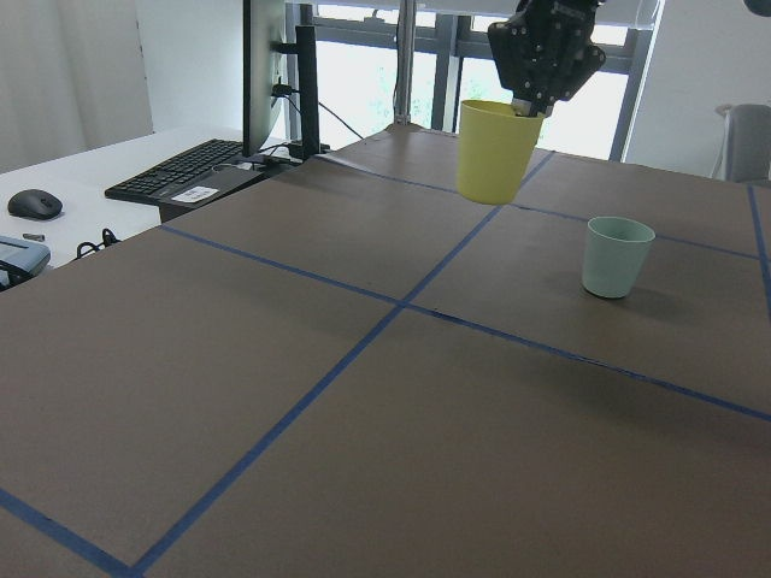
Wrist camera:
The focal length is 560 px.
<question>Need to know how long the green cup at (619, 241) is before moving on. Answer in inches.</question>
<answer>4.2 inches</answer>
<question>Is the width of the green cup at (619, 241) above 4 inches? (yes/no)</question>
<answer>no</answer>
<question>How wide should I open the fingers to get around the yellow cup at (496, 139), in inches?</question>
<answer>2.8 inches</answer>
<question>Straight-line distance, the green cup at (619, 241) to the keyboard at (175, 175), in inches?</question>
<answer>36.6 inches</answer>
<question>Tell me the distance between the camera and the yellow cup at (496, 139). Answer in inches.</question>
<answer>21.1 inches</answer>
